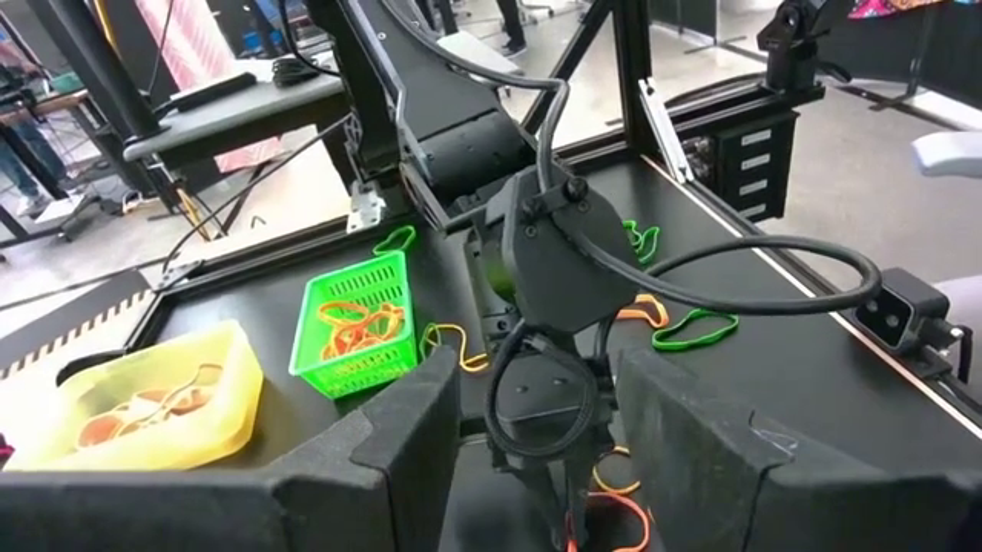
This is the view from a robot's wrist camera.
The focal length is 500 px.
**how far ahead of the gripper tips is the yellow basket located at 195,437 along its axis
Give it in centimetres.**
25.8

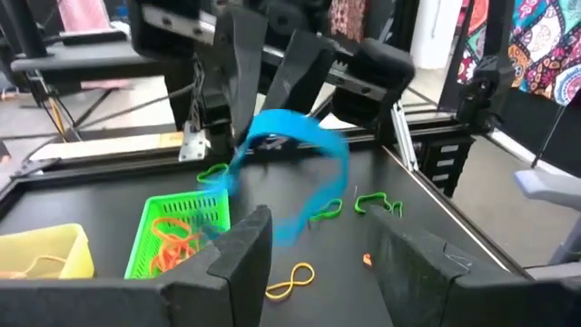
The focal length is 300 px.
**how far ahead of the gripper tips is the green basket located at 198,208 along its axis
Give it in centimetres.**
29.6

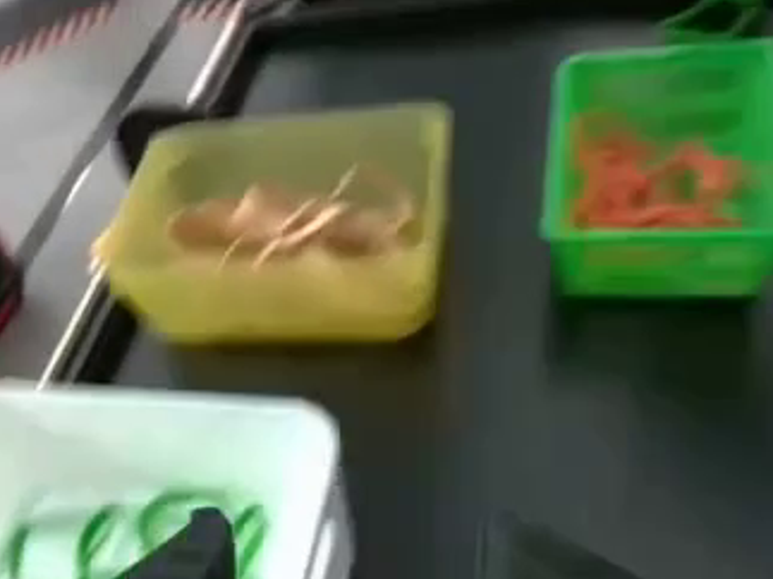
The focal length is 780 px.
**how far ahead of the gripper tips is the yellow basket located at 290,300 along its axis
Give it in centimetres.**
31.7

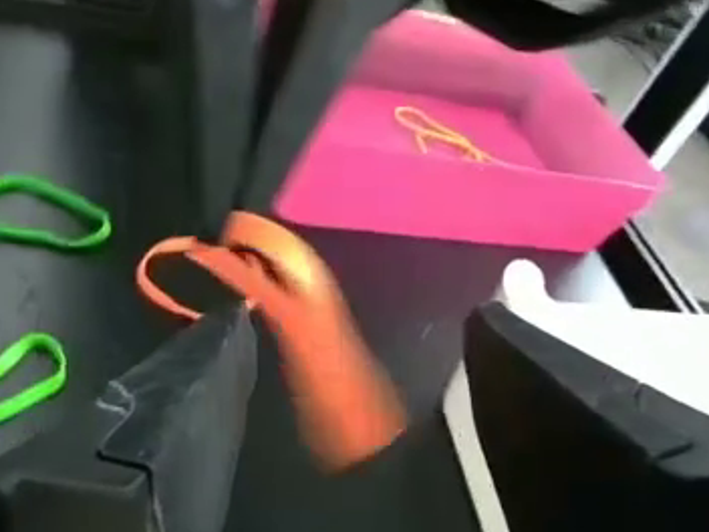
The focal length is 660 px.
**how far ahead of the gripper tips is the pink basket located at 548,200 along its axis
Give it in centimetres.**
28.2

